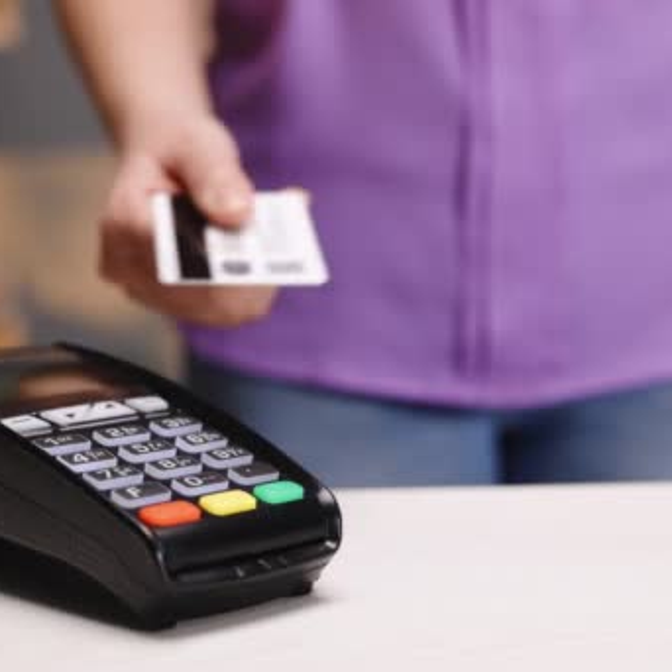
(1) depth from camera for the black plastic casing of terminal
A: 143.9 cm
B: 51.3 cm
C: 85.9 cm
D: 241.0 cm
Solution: C
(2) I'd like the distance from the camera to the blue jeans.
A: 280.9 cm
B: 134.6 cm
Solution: B
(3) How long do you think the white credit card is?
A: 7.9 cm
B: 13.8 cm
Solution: A
